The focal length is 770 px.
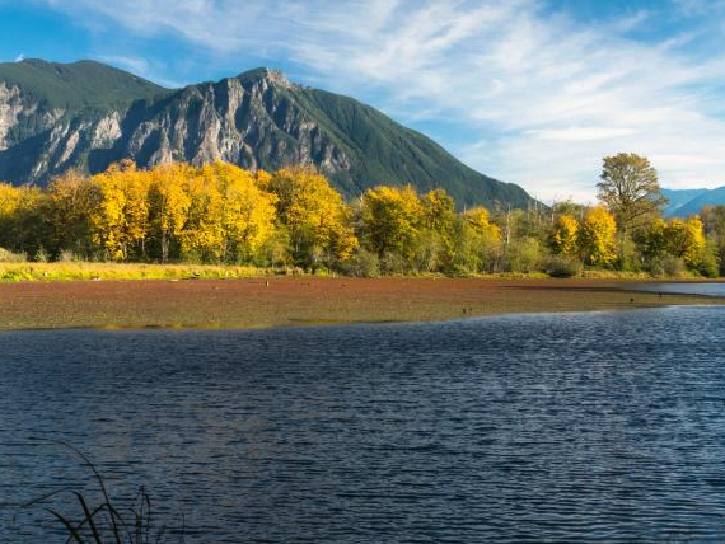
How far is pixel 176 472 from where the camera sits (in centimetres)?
1591

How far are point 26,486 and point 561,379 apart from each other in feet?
63.2

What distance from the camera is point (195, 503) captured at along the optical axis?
14.1 metres

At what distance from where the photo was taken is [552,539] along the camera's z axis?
41.2ft

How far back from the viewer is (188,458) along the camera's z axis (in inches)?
667

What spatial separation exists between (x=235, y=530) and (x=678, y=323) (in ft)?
157

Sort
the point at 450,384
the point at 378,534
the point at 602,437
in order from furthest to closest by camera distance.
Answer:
the point at 450,384 → the point at 602,437 → the point at 378,534

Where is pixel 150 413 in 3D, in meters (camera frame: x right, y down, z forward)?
(-5.86, 3.90, 21.42)

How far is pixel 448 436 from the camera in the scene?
63.2ft

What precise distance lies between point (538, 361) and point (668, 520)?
65.5 feet

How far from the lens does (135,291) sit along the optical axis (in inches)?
2830

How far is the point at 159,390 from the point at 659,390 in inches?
649

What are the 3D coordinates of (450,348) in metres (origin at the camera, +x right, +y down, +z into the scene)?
(4.25, 3.69, 37.45)

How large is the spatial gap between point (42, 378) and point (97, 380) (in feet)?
7.02

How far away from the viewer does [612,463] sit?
17023 millimetres

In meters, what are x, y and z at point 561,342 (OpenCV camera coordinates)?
(10.51, 3.71, 41.12)

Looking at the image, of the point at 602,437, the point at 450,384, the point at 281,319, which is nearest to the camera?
the point at 602,437

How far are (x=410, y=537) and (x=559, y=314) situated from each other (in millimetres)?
51412

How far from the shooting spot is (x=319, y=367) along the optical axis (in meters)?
30.5

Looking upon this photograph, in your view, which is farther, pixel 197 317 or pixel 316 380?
pixel 197 317

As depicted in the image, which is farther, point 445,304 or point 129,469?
point 445,304

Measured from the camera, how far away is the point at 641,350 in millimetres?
37953

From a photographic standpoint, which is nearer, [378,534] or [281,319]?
[378,534]
